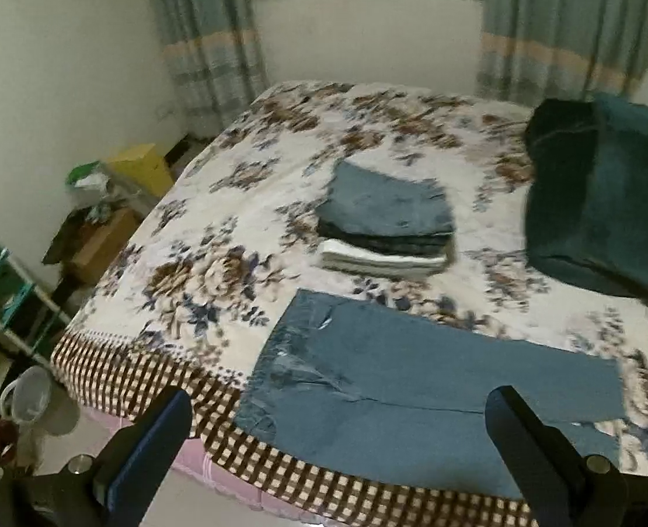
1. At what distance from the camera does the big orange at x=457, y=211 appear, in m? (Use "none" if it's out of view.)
none
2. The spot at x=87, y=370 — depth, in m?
0.759 m.
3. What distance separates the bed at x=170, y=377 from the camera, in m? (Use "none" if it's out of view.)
0.719 m.
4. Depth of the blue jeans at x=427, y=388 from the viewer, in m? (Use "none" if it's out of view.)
0.641 m.
